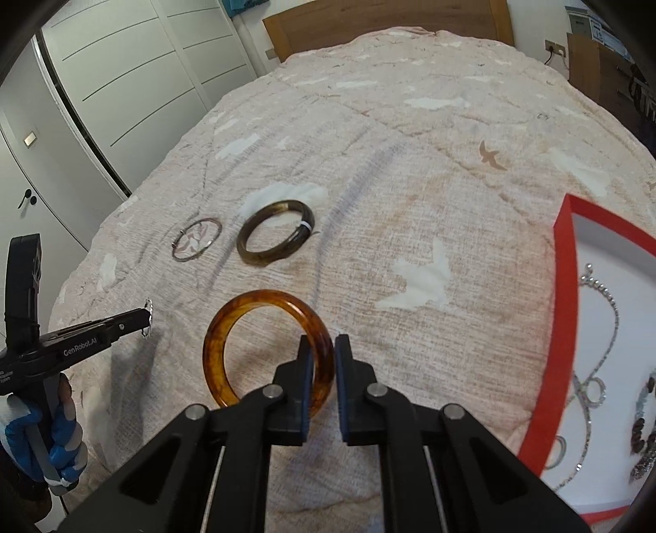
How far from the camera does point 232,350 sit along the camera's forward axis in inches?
6.54

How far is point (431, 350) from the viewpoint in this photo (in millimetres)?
127

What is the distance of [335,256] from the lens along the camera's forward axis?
0.183 m

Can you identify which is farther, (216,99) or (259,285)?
(216,99)

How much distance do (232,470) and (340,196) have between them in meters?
0.212

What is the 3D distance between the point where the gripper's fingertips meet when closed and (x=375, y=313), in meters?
0.039

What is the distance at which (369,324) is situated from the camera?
14.8 centimetres

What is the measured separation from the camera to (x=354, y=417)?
6.9 cm

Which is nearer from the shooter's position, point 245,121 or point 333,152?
point 333,152

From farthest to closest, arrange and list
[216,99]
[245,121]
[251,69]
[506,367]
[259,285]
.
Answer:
1. [251,69]
2. [216,99]
3. [245,121]
4. [259,285]
5. [506,367]

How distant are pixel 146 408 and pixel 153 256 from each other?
0.192 meters

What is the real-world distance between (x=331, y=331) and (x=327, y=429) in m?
0.061

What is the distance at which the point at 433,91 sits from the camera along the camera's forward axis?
36.9cm

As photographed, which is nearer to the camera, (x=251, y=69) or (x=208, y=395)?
(x=208, y=395)

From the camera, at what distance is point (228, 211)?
0.273 meters

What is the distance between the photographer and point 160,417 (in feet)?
0.535

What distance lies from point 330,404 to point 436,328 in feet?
0.240

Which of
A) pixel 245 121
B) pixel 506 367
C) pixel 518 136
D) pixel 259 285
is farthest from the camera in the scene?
pixel 245 121

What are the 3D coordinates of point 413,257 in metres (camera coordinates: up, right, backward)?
(0.013, 0.060, -0.163)

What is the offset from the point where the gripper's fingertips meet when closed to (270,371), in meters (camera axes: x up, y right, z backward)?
(-0.024, -0.035, -0.021)

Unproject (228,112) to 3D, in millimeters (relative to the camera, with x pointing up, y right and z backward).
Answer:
(571, -332, -692)

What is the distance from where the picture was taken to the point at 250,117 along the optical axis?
52.6 cm

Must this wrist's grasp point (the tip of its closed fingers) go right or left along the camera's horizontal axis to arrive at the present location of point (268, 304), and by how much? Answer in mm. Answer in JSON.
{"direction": "left", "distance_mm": 30}

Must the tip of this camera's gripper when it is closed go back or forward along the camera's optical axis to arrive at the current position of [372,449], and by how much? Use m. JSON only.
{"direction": "back", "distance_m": 0.024}

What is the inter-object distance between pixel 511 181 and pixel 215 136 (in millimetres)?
661

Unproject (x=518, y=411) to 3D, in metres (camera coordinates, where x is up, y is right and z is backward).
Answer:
(-0.074, 0.106, -0.092)

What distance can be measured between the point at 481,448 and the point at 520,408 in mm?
81
